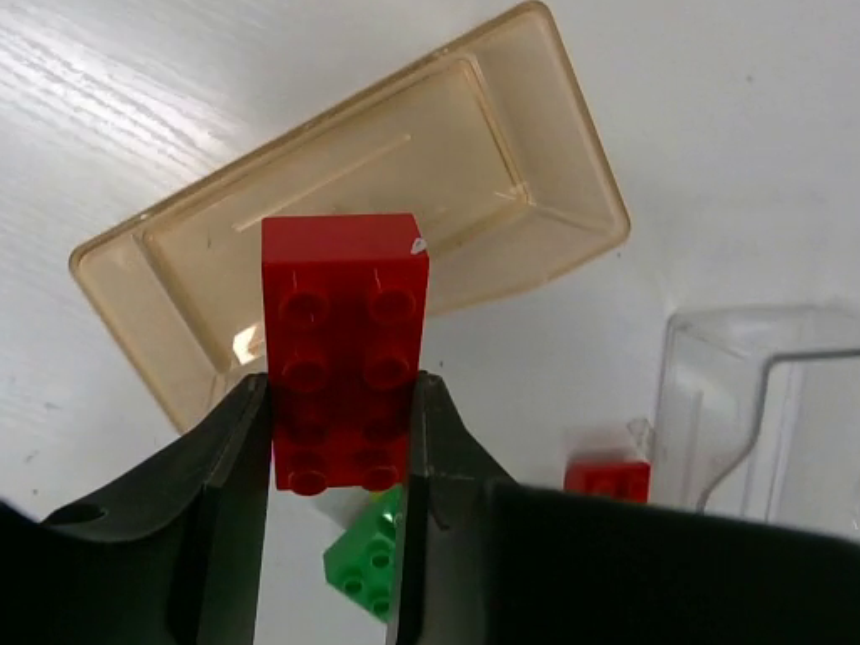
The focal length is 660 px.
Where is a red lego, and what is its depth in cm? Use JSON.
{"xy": [344, 277], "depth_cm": 12.4}
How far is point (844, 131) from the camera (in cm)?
27.4
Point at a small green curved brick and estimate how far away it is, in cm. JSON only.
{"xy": [359, 562], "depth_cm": 26.4}
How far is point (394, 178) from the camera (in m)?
0.261
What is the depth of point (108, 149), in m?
0.247
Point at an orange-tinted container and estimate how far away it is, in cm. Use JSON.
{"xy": [473, 139], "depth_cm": 25.9}
